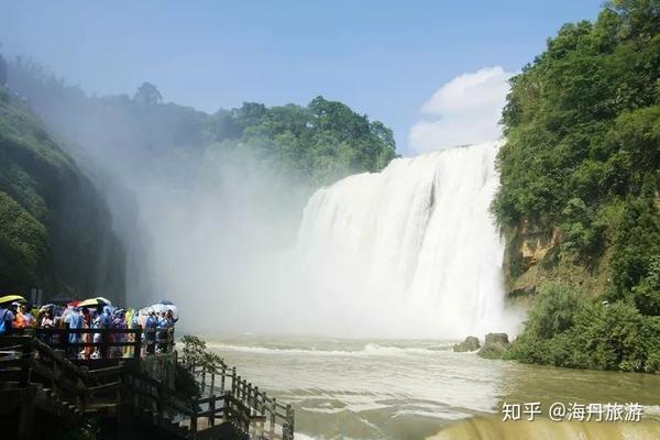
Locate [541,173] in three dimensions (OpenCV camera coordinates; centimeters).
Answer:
(1129, -249, 3272)

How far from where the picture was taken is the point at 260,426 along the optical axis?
13.0 m

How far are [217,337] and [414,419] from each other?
83.8 ft

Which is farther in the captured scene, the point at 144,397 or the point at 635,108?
the point at 635,108

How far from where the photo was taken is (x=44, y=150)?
36.5m

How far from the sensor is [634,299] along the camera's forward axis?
23438 millimetres

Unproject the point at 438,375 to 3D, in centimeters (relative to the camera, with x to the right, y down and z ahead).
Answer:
(368, 529, 2084)

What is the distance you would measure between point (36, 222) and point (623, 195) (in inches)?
1104

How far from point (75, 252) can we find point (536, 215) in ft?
84.6

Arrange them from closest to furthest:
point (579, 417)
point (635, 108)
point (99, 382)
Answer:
point (99, 382) < point (579, 417) < point (635, 108)

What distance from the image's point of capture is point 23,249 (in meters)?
27.8

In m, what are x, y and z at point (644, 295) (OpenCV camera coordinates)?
(11.79, 2.83, 23.03)

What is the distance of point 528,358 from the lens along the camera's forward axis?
24672 mm

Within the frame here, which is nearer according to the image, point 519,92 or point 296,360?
point 296,360

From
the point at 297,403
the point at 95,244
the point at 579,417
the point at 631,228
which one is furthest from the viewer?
the point at 95,244

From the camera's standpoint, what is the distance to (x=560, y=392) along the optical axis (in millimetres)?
17641

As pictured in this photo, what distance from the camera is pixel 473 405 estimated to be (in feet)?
50.7

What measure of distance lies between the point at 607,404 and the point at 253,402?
8612mm

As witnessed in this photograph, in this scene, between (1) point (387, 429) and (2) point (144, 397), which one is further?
(1) point (387, 429)

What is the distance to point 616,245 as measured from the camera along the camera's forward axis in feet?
82.8

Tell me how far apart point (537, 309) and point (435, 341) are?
29.1 feet

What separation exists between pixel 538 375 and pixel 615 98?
1694 cm

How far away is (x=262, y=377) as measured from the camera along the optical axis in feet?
66.2
